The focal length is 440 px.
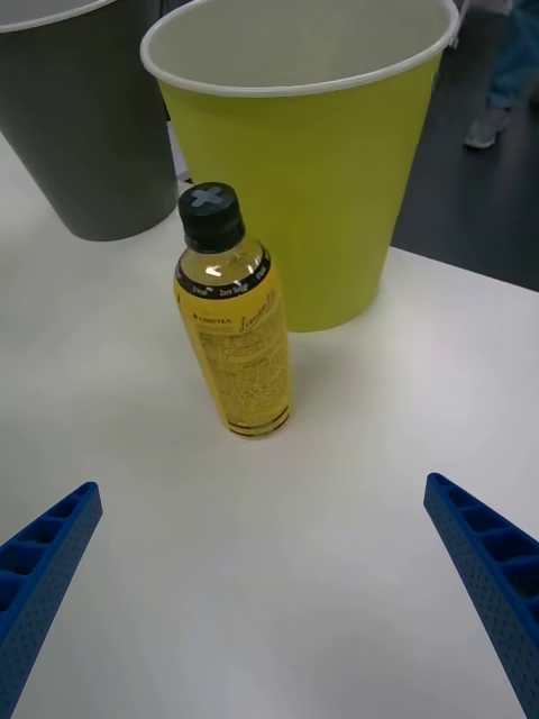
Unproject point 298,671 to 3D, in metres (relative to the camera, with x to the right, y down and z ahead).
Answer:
(0.020, 0.187, 0.265)

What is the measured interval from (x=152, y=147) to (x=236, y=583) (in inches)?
17.72

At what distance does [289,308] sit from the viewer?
0.41 meters

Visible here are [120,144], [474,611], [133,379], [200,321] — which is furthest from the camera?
[120,144]

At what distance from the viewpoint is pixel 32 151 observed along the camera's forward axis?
1.494 feet

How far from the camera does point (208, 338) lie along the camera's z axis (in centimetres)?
26.0

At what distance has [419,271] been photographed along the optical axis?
458mm

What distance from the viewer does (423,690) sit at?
25.3 cm

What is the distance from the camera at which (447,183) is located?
173.3 centimetres

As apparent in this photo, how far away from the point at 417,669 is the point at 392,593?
0.136 feet

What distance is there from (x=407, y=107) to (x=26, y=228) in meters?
0.52

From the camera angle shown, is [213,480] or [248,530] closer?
[248,530]

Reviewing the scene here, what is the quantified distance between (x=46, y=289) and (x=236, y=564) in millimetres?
386

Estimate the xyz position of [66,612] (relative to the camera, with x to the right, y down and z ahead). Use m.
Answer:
(-0.136, 0.172, 0.300)

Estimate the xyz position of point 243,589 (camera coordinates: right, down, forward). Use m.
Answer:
(-0.015, 0.153, 0.298)

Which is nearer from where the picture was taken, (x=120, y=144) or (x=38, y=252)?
(x=120, y=144)

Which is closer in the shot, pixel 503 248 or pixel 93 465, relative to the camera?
pixel 93 465

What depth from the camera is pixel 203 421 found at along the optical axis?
0.38 meters

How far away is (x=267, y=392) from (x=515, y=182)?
1.81 m

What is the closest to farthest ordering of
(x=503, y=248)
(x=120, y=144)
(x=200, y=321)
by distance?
1. (x=200, y=321)
2. (x=120, y=144)
3. (x=503, y=248)

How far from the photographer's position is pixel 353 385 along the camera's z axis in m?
0.39

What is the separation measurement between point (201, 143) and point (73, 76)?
202mm

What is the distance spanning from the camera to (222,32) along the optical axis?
1.176 feet
